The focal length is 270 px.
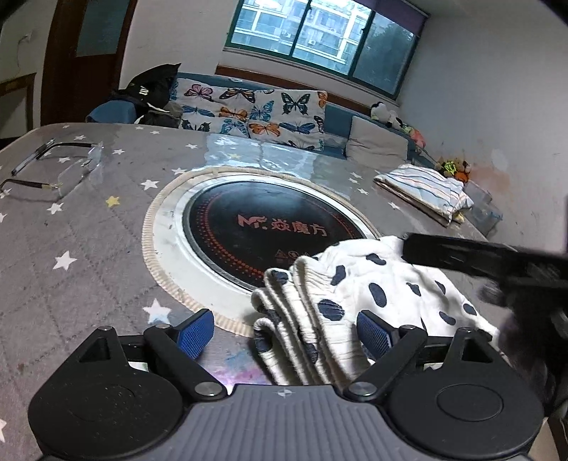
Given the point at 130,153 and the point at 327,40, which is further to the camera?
the point at 327,40

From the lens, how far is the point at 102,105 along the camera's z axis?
101.7 centimetres

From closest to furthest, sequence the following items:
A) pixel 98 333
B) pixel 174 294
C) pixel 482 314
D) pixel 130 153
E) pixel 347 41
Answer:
pixel 98 333
pixel 174 294
pixel 482 314
pixel 130 153
pixel 347 41

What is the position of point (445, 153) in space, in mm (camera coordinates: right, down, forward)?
(1498, -884, 2017)

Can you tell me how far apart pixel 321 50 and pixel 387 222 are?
284.0 centimetres

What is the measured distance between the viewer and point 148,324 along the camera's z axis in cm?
16.0

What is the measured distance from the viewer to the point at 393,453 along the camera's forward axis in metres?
0.038

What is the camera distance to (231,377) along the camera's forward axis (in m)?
0.151

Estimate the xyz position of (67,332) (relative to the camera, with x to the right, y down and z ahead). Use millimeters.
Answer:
(-150, 59, 127)

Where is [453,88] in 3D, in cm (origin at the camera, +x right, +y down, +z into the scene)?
(164.3, -156.5, 181.6)

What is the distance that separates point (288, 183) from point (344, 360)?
33.7 cm

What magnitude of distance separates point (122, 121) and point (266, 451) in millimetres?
1501

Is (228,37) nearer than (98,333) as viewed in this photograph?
No

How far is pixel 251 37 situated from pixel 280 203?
2.768 meters

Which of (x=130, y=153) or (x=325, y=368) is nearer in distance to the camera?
(x=325, y=368)

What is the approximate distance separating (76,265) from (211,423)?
0.674 feet

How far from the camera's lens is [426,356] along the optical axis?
8.5 cm

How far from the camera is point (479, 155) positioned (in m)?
1.645

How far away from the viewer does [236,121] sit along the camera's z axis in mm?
1656

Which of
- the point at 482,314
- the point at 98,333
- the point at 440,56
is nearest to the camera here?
the point at 98,333

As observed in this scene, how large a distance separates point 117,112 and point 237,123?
0.836 m

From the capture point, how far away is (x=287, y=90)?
1705 millimetres

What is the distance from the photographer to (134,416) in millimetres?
44
